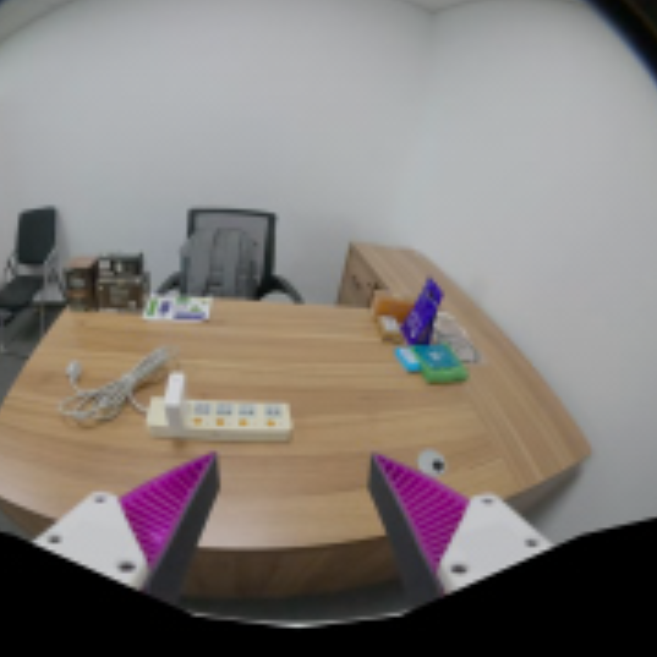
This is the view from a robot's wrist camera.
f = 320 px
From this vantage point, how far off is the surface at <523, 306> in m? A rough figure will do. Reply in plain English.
1.2m.
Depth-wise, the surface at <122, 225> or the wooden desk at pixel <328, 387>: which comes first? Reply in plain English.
The wooden desk at pixel <328, 387> is nearer the lens.
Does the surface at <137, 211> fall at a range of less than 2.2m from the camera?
Yes
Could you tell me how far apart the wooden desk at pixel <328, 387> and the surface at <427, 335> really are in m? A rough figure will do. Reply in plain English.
Roughly 0.4m in a straight line.
